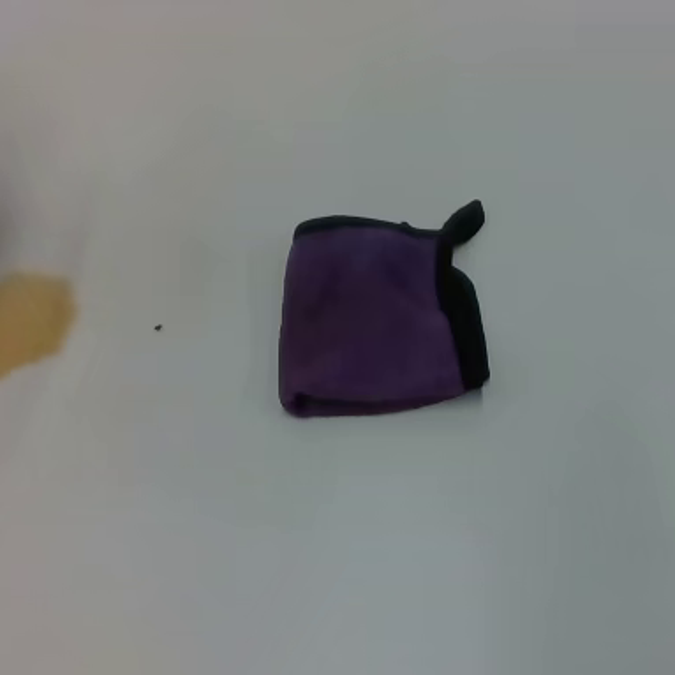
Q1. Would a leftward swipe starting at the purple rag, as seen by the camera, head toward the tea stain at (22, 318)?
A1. yes

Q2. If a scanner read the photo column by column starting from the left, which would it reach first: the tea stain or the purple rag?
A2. the tea stain

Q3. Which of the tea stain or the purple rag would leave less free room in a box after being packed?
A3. the purple rag

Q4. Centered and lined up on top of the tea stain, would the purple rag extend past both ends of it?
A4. yes

